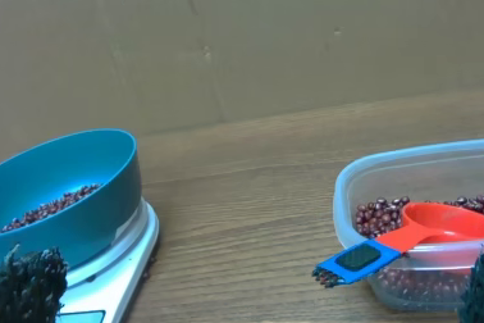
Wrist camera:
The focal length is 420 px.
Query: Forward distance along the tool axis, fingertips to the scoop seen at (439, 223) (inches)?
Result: About 6.2in.
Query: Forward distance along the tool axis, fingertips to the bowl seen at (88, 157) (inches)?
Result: About 12.4in.
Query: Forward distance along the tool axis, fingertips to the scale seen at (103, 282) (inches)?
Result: About 7.4in.
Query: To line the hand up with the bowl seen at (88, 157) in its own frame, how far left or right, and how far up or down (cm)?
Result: Left 19.6cm, then down 14.9cm.
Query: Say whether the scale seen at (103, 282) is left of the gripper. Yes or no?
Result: Yes.
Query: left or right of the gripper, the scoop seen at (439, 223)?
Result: Right.
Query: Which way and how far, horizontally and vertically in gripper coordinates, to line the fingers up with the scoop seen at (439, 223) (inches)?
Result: Right 4.5in, then down 4.3in.
